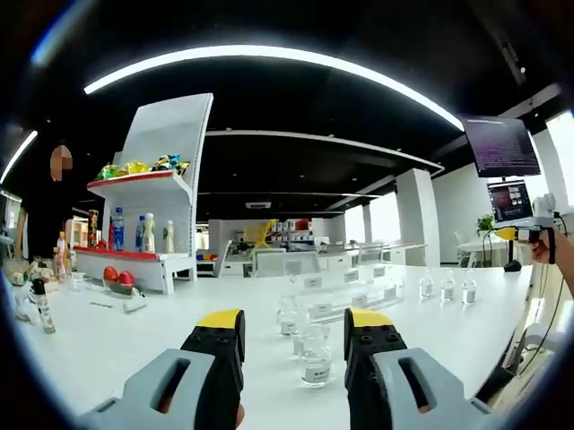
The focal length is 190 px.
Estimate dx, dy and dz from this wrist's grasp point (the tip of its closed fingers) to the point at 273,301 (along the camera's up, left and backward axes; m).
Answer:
(-0.249, 0.070, -0.513)

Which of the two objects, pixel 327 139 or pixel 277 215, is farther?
pixel 277 215

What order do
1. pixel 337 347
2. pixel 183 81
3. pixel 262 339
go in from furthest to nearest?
1. pixel 183 81
2. pixel 262 339
3. pixel 337 347

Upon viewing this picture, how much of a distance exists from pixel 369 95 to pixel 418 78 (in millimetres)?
803

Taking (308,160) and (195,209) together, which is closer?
(195,209)

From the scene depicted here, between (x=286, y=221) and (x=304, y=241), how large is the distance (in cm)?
87.5

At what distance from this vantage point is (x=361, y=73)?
1444mm

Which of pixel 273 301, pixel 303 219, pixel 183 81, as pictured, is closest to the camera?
pixel 273 301

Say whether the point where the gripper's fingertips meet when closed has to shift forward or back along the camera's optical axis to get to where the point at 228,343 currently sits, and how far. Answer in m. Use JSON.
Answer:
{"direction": "back", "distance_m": 0.061}

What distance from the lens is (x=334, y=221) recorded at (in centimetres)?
610.3

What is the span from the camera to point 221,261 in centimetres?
153.4

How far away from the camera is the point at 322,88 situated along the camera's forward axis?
6.836ft

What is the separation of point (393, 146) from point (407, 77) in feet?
6.04

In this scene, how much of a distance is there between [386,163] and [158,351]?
4.74m

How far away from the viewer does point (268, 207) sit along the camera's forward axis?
241.04 inches

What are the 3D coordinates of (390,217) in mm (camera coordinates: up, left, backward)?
(39, -2803, -4970)

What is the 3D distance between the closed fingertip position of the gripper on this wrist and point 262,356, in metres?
0.24

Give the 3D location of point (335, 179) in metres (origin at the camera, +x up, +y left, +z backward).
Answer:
(1.039, -1.134, -4.900)

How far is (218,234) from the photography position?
6.37m

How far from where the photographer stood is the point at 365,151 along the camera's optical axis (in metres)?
3.55

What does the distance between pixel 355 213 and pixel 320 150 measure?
291.6cm

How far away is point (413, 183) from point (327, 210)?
2.81 meters

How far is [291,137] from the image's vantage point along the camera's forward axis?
10.211ft

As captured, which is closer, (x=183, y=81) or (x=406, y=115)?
(x=183, y=81)

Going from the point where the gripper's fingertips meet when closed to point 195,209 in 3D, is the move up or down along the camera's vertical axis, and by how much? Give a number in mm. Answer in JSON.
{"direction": "up", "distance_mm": 107}

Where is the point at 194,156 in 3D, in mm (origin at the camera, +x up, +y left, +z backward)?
(391, 622, -1031)

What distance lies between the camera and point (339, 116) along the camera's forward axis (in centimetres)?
262.0
